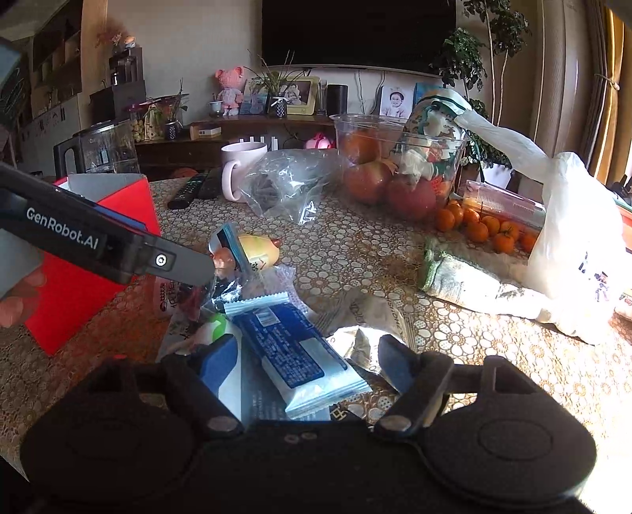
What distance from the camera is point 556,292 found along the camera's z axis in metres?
0.248

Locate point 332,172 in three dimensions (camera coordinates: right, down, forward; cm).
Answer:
(3.8, -16.4, 47.7)

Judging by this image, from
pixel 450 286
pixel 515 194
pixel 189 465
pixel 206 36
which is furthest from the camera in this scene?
pixel 206 36

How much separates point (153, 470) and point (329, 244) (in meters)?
0.356

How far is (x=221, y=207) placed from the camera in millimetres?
480

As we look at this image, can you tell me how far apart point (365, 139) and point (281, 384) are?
1.400ft

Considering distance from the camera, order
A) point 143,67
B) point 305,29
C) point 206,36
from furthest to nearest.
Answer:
point 143,67 > point 206,36 > point 305,29

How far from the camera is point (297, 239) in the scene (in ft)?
1.286

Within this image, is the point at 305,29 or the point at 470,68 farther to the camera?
the point at 305,29

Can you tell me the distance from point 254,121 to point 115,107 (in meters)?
1.358

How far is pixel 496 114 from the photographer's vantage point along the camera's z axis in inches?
47.37

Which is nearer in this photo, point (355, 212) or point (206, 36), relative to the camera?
point (355, 212)

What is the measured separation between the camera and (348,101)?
1634 mm

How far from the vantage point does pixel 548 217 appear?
9.87 inches

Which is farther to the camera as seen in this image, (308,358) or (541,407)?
(308,358)

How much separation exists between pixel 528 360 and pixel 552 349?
0.149 feet

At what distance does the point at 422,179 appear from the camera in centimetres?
40.3

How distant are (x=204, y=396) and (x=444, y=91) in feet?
1.675

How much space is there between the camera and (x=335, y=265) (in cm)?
34.3

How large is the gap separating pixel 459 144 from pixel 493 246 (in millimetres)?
164

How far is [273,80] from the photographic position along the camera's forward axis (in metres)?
1.580

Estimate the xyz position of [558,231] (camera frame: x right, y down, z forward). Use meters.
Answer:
(0.275, -0.043, 0.237)

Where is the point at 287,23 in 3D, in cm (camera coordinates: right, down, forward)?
(-14.3, -154.2, 136.2)
